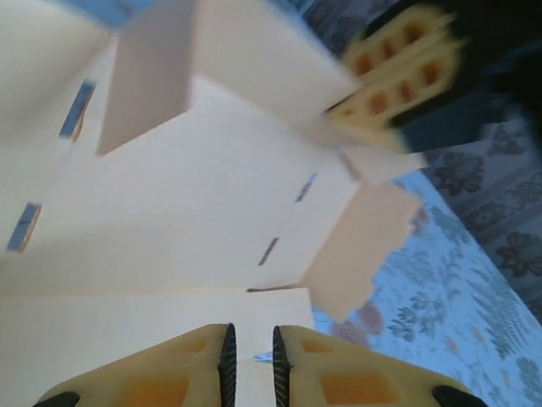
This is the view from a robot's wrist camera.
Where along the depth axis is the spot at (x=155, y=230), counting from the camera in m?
0.19 m, roughly.
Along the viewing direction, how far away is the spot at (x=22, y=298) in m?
The camera is 0.16 m from the spot at (x=22, y=298).
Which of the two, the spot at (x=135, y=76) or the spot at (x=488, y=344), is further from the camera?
The spot at (x=488, y=344) lies farther out.
